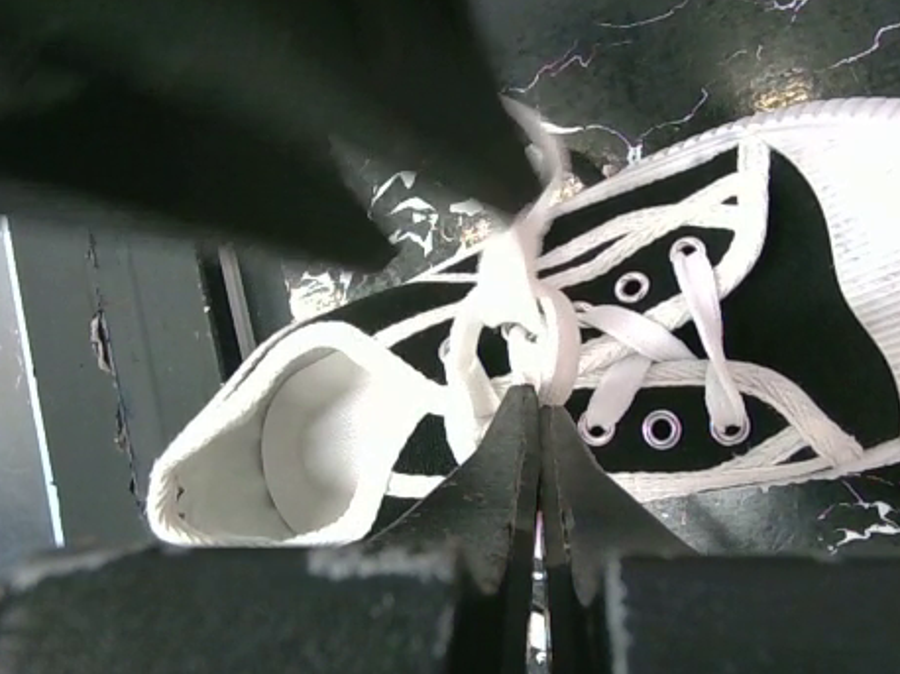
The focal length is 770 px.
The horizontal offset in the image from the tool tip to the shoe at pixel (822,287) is six centimetres right.
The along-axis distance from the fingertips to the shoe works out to four centimetres.
